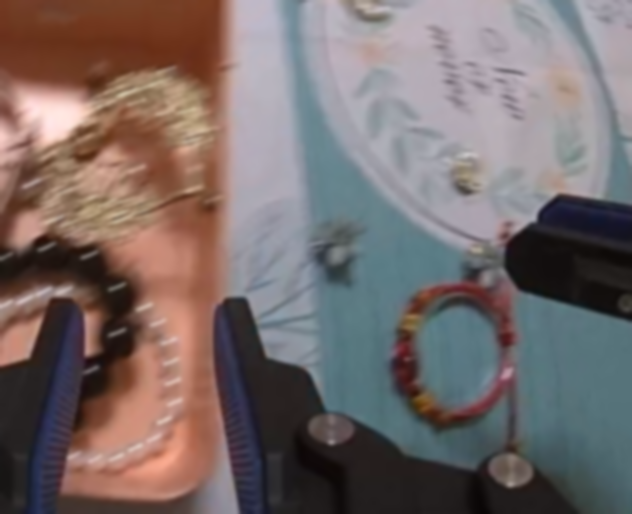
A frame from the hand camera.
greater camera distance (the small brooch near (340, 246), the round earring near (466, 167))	the round earring
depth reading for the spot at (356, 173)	26.7 cm
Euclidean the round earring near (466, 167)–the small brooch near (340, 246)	8.6 cm
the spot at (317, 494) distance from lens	8.0 cm
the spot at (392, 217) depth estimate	26.9 cm
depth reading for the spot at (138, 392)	20.7 cm
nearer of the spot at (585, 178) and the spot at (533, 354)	the spot at (533, 354)
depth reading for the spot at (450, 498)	8.3 cm
